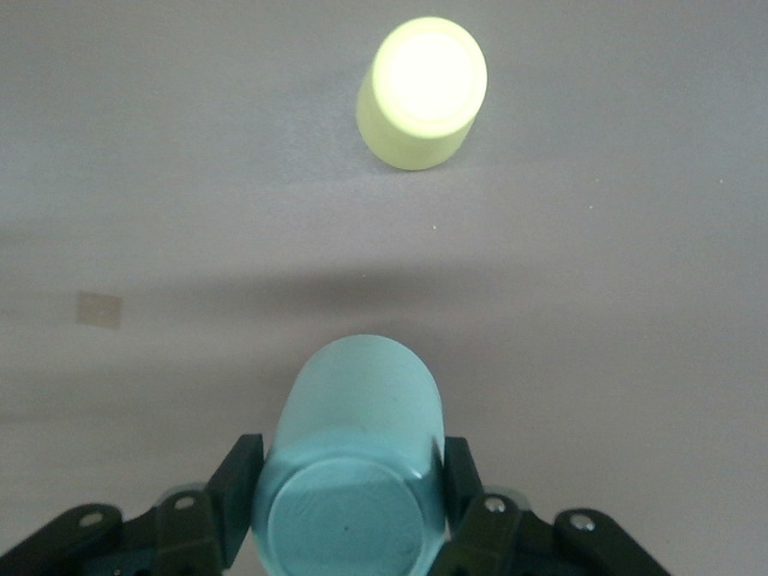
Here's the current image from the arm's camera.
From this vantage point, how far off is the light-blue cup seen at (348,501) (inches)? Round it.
5 inches

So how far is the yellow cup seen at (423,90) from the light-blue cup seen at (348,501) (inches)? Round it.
7 inches

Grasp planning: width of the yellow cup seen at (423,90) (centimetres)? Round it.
6 centimetres

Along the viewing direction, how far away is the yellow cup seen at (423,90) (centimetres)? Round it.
22 centimetres

